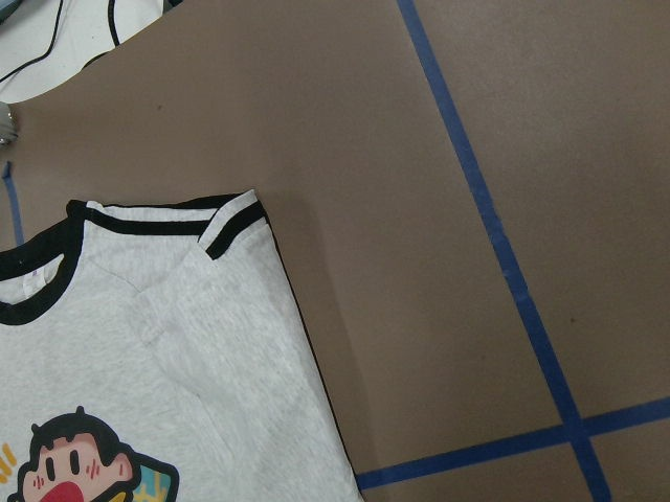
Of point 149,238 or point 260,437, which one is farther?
point 149,238

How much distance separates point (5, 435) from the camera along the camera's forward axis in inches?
16.91

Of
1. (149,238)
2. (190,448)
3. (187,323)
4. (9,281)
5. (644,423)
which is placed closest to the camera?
(644,423)

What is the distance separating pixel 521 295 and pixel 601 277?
4.4cm

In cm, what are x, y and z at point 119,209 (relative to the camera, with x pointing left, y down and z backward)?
(18.0, -3.3, -40.3)

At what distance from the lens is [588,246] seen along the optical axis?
27.9 cm

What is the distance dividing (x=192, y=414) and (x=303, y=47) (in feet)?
0.94

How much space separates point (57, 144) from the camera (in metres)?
0.45

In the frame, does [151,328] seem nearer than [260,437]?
No

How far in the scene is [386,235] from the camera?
32.4 centimetres

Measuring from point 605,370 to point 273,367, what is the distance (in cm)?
19.6

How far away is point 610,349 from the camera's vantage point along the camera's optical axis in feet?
0.88

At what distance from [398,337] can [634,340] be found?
13.3 centimetres

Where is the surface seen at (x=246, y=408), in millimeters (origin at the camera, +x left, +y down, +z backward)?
(58, 103, -313)

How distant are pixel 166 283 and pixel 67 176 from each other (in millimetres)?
176

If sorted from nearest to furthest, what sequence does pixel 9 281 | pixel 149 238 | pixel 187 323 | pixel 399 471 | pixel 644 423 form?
1. pixel 644 423
2. pixel 399 471
3. pixel 187 323
4. pixel 149 238
5. pixel 9 281

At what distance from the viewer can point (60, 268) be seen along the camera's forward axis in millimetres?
427

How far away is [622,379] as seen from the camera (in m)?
0.26

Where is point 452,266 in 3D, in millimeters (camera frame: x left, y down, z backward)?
(-73, 11, -305)

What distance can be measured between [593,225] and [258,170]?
9.07 inches

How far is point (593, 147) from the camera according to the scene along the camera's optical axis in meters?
0.28

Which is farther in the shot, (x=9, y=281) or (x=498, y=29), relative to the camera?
(x=9, y=281)

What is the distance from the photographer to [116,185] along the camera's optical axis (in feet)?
1.38
